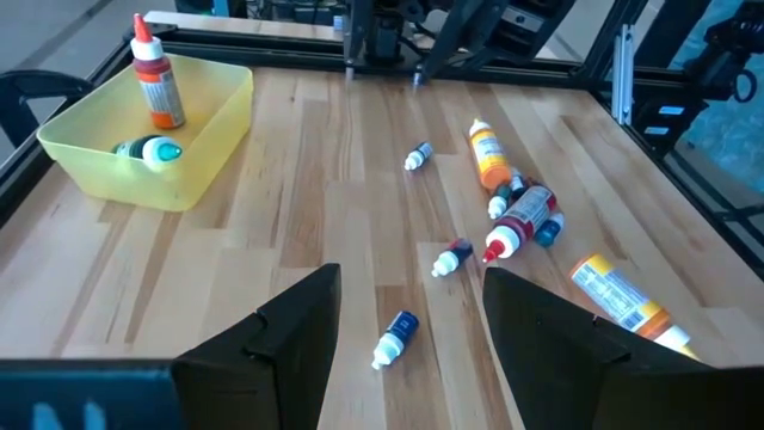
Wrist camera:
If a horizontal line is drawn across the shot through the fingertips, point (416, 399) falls below it.
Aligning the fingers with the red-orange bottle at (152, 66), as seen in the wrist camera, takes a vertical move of 2.7 inches up.
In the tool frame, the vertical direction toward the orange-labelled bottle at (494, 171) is down.
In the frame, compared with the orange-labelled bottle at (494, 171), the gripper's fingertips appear lower.
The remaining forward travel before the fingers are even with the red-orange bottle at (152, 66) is 12.7 inches.
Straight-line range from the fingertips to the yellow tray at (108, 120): 16.6 inches.
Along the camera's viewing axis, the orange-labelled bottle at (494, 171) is 17.2 inches out.
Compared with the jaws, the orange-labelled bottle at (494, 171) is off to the right.
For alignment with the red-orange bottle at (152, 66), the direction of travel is left.
